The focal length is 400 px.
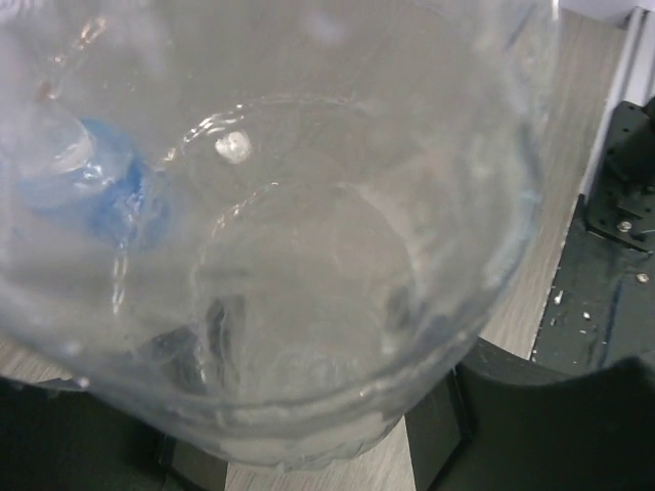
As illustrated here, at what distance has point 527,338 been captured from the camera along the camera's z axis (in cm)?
35.9

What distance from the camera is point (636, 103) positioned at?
0.496 meters

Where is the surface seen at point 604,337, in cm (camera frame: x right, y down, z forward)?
(25.1, 8.1, 36.1)

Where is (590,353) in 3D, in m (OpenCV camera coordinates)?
(0.233, 0.094, 0.354)

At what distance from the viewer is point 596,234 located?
410 mm

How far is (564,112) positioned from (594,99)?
5.1cm

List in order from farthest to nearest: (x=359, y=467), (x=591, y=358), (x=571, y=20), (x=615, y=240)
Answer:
(x=571, y=20) → (x=615, y=240) → (x=591, y=358) → (x=359, y=467)

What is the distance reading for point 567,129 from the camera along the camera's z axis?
472mm

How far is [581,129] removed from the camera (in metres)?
0.474

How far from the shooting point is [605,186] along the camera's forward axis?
1.413 feet

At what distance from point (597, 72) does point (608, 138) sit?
12.0 cm

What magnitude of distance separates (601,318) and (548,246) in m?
0.082

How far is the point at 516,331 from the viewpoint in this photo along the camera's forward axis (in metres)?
0.360

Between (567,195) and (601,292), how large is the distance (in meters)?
0.111

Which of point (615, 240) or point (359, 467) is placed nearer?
point (359, 467)

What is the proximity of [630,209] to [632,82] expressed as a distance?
0.211 metres

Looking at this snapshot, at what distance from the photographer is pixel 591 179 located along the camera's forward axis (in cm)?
44.2

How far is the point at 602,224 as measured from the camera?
16.14 inches

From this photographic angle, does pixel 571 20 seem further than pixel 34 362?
Yes

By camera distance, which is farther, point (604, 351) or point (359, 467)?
point (604, 351)

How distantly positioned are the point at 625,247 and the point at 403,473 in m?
0.316

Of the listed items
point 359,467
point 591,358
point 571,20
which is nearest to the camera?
point 359,467

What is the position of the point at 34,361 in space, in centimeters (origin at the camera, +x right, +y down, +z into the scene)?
(-23.8, 9.2, 32.1)
